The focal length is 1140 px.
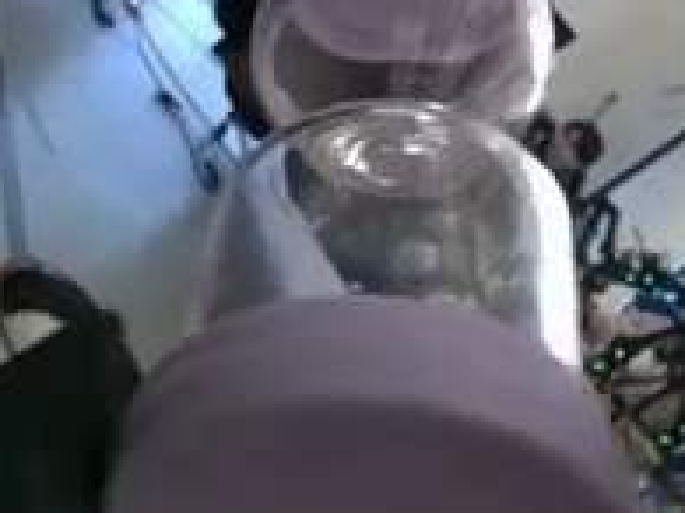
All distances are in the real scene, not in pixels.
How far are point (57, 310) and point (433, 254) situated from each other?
49.4 centimetres

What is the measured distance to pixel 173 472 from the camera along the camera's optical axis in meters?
0.091

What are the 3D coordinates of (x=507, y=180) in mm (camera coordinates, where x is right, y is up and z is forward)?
(16, 8, 113)

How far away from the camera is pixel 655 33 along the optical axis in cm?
465.1

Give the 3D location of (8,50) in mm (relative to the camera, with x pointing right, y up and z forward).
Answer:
(-997, 615, 3366)

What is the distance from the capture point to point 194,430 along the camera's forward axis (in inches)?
3.51

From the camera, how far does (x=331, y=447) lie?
0.089m

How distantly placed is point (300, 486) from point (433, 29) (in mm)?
87

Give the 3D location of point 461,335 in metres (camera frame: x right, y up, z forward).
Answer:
(0.009, -0.006, 0.089)

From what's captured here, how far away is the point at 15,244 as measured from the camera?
2.738m

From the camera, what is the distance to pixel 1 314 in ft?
1.721

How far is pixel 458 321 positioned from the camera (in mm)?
90

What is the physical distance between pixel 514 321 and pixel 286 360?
0.020 metres

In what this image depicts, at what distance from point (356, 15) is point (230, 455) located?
0.296 ft

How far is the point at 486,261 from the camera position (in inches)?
4.02

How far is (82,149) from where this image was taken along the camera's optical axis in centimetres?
338.9

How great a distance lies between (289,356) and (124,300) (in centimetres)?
301.3
